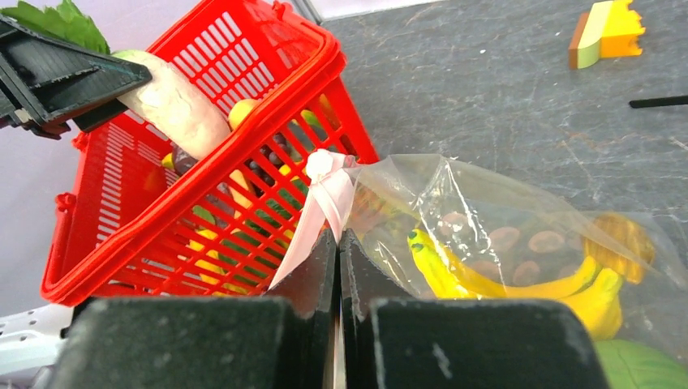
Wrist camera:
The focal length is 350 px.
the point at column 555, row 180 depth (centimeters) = 37.0
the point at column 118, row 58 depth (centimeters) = 28.2
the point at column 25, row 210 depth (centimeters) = 60.2
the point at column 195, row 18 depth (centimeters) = 57.0
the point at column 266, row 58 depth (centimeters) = 63.7
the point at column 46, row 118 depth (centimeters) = 25.7
